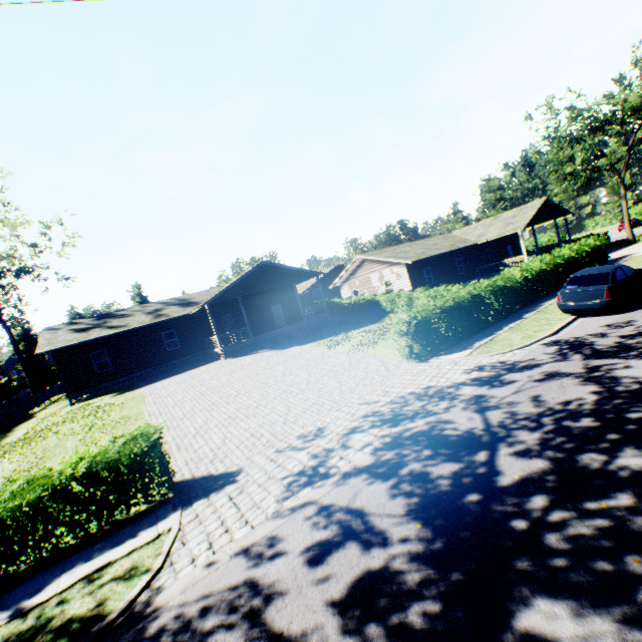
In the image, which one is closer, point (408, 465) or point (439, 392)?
point (408, 465)

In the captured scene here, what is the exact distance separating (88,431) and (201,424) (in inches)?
252

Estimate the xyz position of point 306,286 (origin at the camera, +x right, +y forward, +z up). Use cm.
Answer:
(-188, 4141, 446)

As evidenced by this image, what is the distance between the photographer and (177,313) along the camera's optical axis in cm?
2667

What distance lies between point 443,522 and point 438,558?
651 millimetres

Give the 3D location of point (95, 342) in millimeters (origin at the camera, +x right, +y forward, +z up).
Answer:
(-16903, 24094, -1619)

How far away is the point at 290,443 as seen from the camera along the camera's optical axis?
927 centimetres

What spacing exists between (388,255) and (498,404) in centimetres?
2384

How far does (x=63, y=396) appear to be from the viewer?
36344 mm

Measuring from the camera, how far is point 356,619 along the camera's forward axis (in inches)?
151

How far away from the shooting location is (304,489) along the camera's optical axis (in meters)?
6.82

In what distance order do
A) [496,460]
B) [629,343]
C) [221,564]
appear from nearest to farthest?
[221,564] < [496,460] < [629,343]

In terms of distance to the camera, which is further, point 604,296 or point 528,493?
point 604,296

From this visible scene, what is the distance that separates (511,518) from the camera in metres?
4.61

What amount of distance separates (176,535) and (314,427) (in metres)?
4.51

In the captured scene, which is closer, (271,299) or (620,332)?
(620,332)

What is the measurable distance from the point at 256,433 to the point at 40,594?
18.9 feet

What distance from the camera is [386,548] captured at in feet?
15.5

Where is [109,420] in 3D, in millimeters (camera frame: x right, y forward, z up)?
(-10366, 15758, -4900)

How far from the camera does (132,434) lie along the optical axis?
338 inches

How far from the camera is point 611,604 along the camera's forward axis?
326 centimetres

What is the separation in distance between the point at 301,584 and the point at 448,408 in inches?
219

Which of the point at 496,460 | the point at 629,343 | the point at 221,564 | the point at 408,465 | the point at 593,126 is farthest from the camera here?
the point at 593,126
